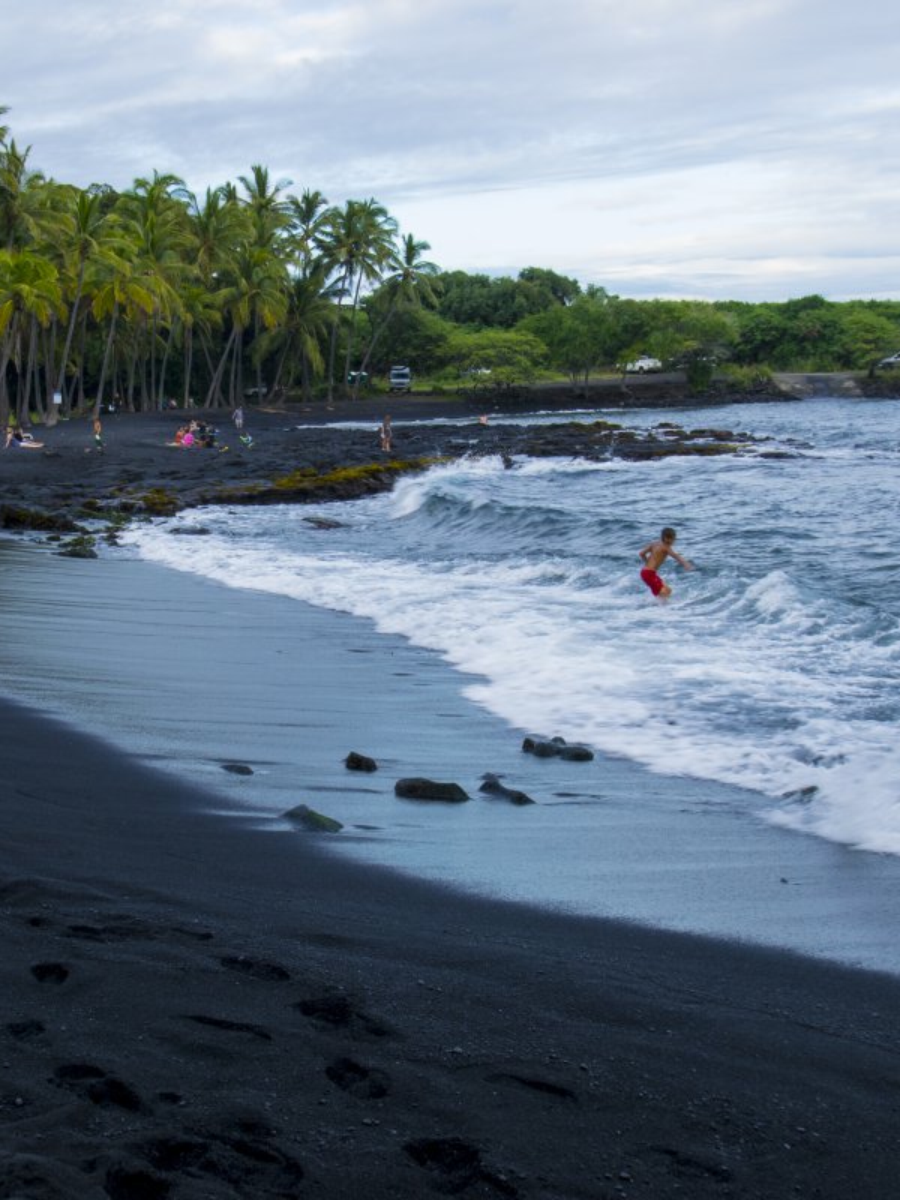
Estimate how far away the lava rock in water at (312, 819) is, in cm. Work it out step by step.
Opposite edges: (288, 809), (338, 832)
Actual size ≈ 26.4 cm
Size in pixels = √((338 − 288)² + (832 − 809)²) = 55 px
Focal length ≈ 1300 px
Depth = focal length × actual size / size in pixels = 1300 × 26.4 / 55 = 624.0 cm
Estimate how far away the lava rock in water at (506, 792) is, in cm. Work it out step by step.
Opposite edges: (479, 785), (535, 803)
Actual size ≈ 31.3 cm
Size in pixels = √((535 − 479)² + (803 − 785)²) = 59 px
Depth = focal length × actual size / size in pixels = 1300 × 31.3 / 59 = 689.7 cm
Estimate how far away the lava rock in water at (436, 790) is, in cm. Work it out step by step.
Opposite edges: (393, 787), (469, 795)
Actual size ≈ 39.4 cm
Size in pixels = √((469 − 393)² + (795 − 787)²) = 76 px
Depth = focal length × actual size / size in pixels = 1300 × 39.4 / 76 = 673.9 cm
